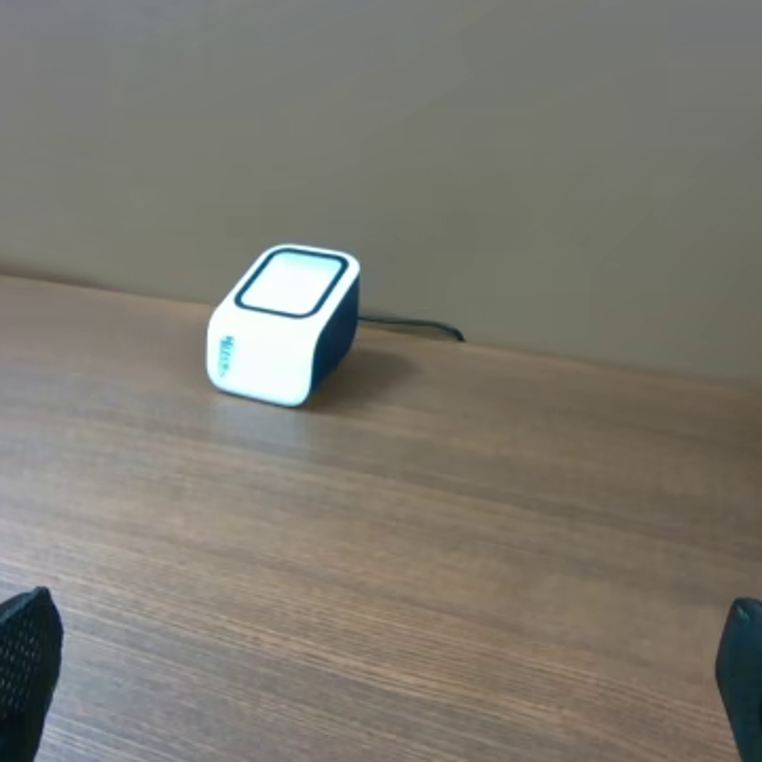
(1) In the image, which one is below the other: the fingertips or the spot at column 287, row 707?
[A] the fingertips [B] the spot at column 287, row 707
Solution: [B]
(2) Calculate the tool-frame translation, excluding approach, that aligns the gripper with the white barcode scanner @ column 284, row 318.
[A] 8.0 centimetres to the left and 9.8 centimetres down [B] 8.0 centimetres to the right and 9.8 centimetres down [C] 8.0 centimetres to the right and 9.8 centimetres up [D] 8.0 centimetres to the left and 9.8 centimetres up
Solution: [A]
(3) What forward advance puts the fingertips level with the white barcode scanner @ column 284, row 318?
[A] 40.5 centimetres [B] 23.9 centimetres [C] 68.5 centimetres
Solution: [A]
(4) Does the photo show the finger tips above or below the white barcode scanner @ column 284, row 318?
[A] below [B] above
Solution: [A]
